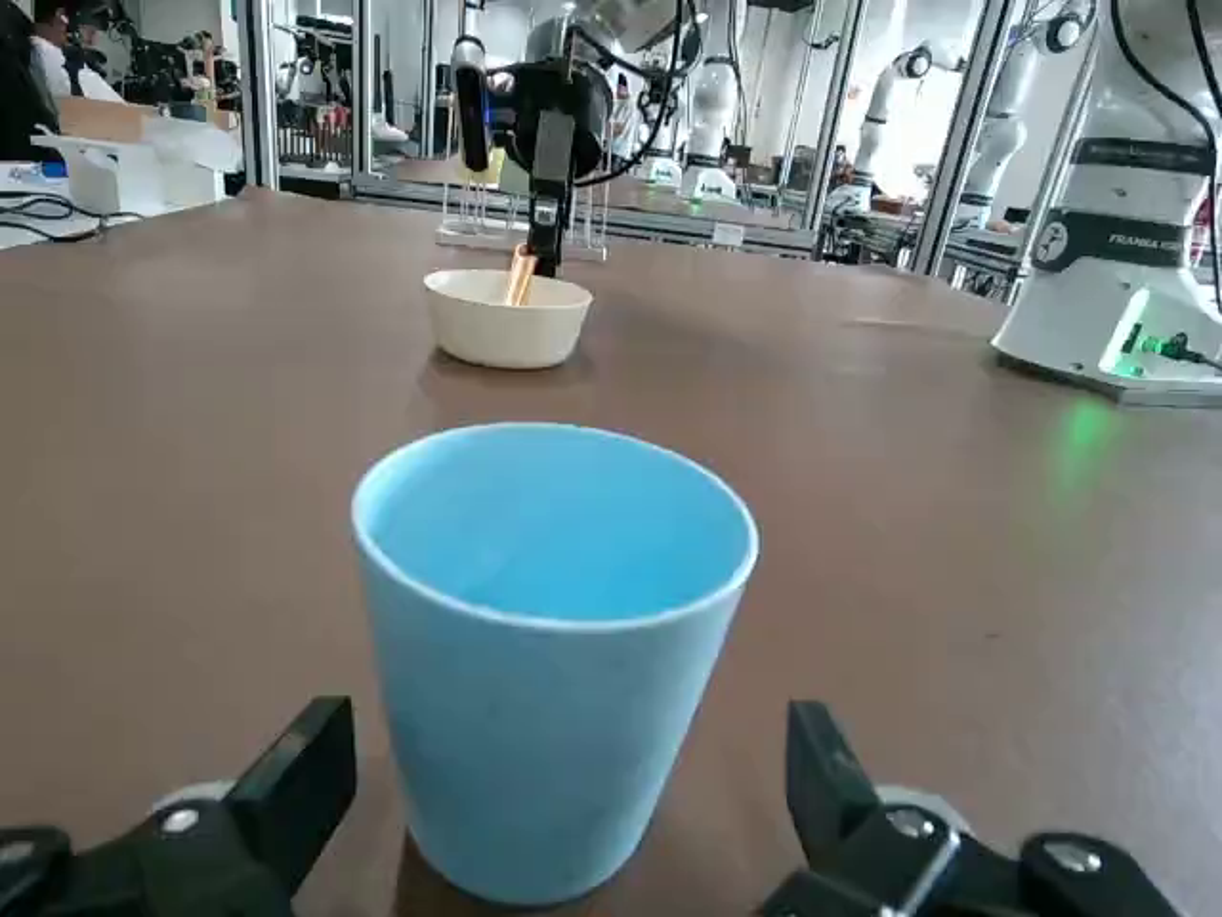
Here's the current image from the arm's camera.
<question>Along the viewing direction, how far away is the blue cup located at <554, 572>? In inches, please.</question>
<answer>7.1</answer>
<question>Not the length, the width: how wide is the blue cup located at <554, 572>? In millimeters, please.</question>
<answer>62</answer>
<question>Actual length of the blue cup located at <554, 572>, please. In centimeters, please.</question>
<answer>10.0</answer>
